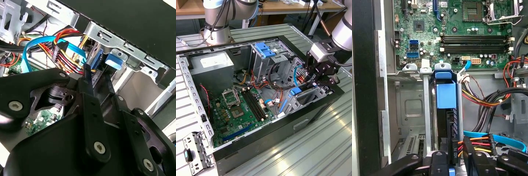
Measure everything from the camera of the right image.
[request] Can you tell me whether the motherboard at (454, 22) or the disk at (446, 96) is closer to the camera?
[reply] The disk.
[request] I need to know: is the surface at (357, 127) nearer the camera than the surface at (412, 76) is? (Y/N)
[reply] Y.
[request] Please give distance of the disk at (446, 96) from the motherboard at (454, 22).
[reply] Around 8.1 inches.
[request] how far away is the surface at (470, 146) from the camera in this shot
[reply] Around 4.9 inches.
[request] What is the true 3D distance from the surface at (357, 127) to the surface at (412, 76)?
[reply] Around 3.7 inches.
[request] Quick one: depth of the surface at (471, 50)?
[reply] Around 11.7 inches.
[request] Can you tell me which is farther away, the surface at (454, 169) or the surface at (357, 148)?
[reply] The surface at (454, 169).
[request] What's the z-distance of the surface at (422, 95) from the camera?
[reply] Around 12.2 inches.
